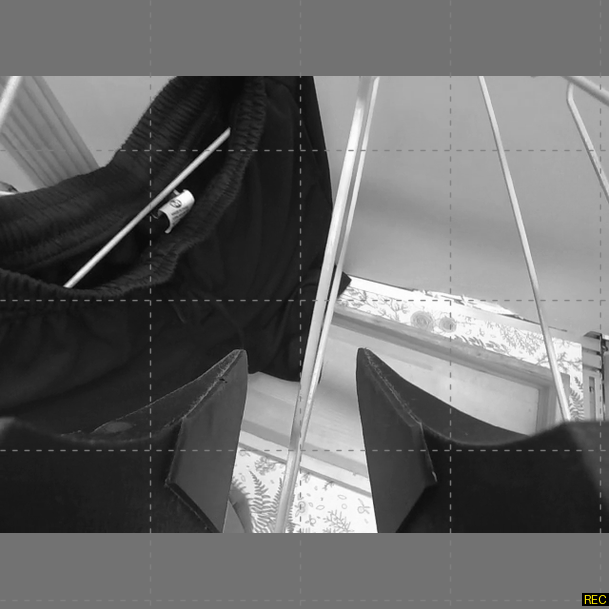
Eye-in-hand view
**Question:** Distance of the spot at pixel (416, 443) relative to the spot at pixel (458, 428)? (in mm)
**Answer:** 10 millimeters

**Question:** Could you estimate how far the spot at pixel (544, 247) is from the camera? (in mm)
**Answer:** 503 millimeters

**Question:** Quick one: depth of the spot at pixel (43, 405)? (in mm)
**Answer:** 266 millimeters

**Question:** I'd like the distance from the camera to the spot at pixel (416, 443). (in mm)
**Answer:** 68 millimeters

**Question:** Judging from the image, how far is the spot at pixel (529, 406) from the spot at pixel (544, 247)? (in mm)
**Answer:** 232 millimeters

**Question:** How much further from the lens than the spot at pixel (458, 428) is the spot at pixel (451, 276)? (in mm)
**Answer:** 543 millimeters

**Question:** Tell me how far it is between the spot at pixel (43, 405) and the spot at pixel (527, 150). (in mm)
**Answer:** 502 millimeters

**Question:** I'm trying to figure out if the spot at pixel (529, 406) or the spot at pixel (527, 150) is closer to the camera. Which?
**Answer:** the spot at pixel (527, 150)

